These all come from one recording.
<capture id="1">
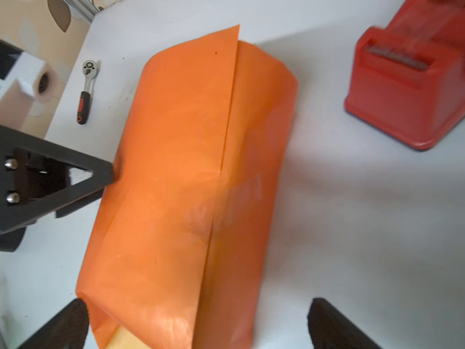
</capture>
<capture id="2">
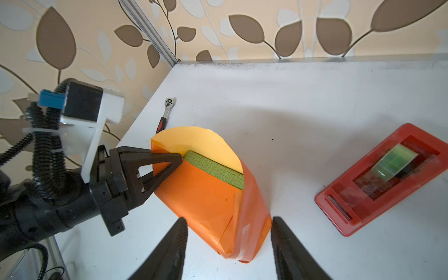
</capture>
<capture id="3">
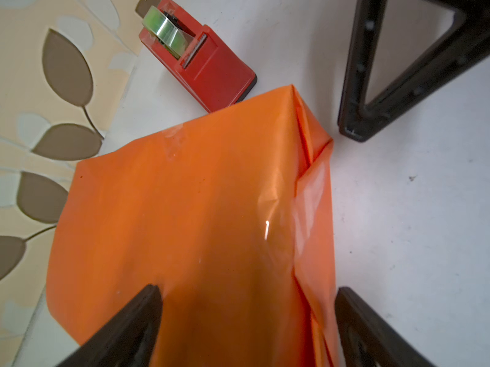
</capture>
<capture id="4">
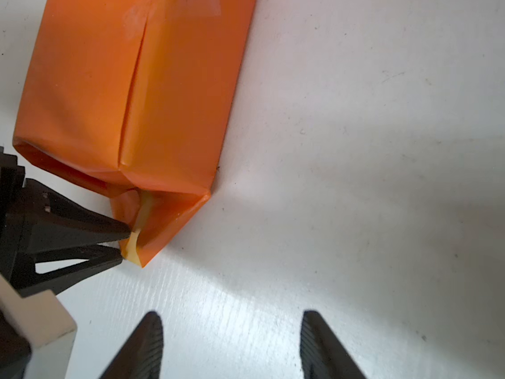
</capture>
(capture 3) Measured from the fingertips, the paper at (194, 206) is 0.049m away.
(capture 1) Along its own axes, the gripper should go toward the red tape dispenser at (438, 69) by 0.111m to the right and 0.083m up.
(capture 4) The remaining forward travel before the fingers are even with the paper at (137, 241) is 0.113m.
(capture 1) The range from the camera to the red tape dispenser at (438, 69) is 0.105m.
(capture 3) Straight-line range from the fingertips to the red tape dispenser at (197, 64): 0.176m.
